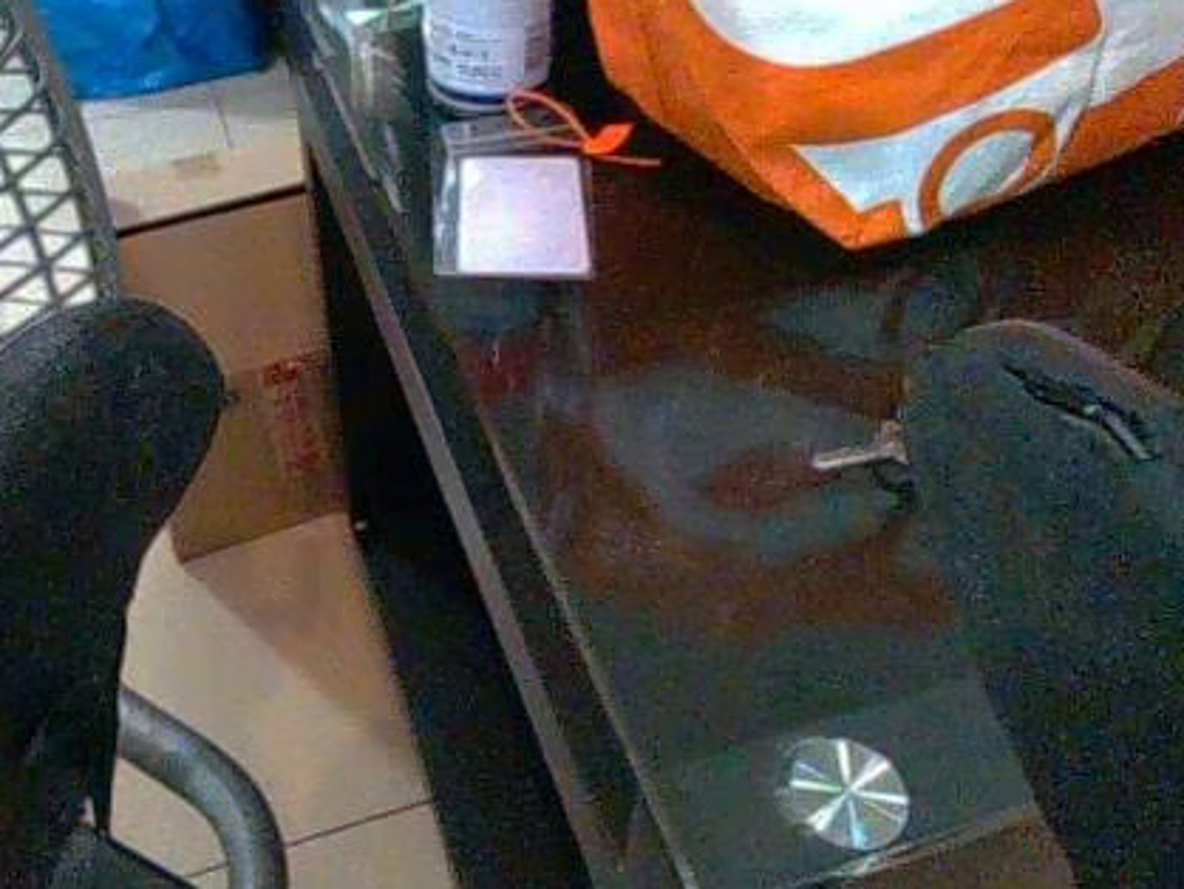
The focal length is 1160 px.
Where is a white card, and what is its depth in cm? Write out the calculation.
Location: (525, 227)
Endpoints: (460, 216), (584, 216)
Size in pixels = 584 − 460 = 124 px
Physical size ≈ 5.0 cm
Depth = focal length × physical size ÷ size in pixels = 1160 × 5.0 ÷ 124 = 46.8 cm
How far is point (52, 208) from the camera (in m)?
0.255
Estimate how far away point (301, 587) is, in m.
0.981
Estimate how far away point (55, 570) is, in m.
0.074
